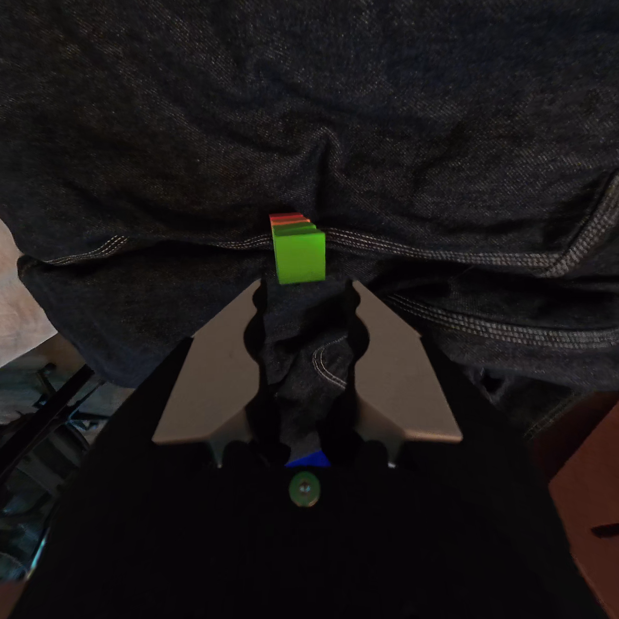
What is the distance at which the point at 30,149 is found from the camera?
0.587 feet

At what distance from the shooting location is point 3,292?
280 mm

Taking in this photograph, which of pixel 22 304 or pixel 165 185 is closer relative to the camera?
pixel 165 185

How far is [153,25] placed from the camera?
146 millimetres

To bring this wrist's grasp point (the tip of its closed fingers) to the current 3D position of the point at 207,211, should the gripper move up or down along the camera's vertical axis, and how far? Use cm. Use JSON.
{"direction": "up", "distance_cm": 6.1}

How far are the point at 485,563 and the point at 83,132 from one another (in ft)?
0.93

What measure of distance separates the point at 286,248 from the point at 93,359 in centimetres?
28.1

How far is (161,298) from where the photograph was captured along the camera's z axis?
0.742ft

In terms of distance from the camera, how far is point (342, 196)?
189 millimetres

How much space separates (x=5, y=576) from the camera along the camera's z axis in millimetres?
1180

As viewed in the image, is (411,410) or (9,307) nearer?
(411,410)

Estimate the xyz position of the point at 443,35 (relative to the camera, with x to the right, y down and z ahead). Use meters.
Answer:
(0.065, -0.132, 0.125)

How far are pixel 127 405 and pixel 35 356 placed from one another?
7.870 ft

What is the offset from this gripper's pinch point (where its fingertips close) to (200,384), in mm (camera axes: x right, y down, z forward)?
(-31, 37, -77)

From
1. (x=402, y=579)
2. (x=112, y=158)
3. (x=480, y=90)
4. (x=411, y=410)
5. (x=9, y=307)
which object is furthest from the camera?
(x=9, y=307)

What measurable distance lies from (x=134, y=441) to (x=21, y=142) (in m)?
0.24

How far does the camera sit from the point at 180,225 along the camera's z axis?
0.20m

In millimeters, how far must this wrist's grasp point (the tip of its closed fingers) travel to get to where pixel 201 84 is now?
143

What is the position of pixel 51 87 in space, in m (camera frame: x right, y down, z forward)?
(-0.171, -0.147, 0.172)

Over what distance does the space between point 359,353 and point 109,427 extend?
3.17 inches

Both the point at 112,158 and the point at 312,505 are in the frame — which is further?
the point at 112,158

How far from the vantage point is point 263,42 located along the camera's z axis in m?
0.14

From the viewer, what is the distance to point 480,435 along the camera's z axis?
6.2 centimetres

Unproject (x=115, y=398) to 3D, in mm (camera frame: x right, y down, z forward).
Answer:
(-1445, 663, 1932)

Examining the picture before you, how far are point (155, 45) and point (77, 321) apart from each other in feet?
0.74

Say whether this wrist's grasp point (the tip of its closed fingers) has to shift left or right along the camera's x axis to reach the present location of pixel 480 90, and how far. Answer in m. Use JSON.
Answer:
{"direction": "right", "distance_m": 0.098}

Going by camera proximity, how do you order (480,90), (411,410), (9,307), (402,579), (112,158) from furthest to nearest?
(9,307) → (112,158) → (480,90) → (411,410) → (402,579)
